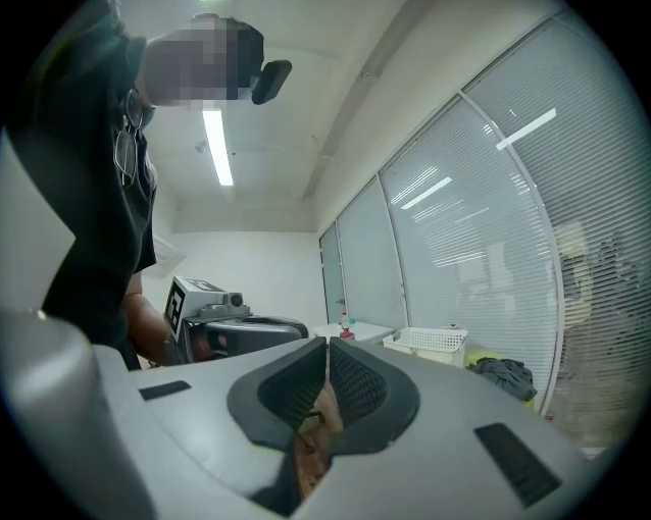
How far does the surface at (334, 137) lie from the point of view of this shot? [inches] 84
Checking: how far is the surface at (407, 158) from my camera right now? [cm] 113
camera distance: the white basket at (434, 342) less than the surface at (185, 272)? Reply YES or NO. YES.
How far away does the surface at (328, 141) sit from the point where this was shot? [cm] 220
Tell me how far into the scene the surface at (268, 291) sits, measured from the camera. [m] 2.86
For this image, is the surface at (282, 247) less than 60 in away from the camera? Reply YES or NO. NO.
